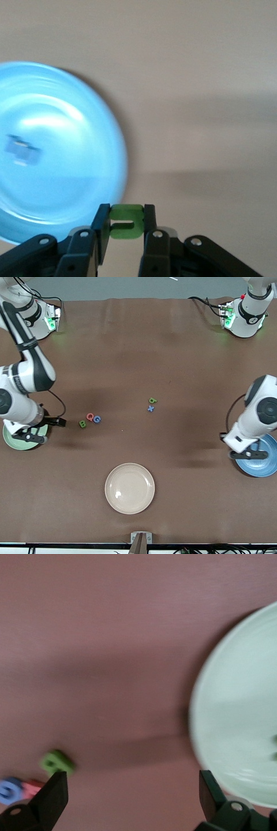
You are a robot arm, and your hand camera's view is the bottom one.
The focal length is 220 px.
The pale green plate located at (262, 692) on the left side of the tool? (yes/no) no
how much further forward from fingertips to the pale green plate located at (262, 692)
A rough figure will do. Still 5 centimeters.
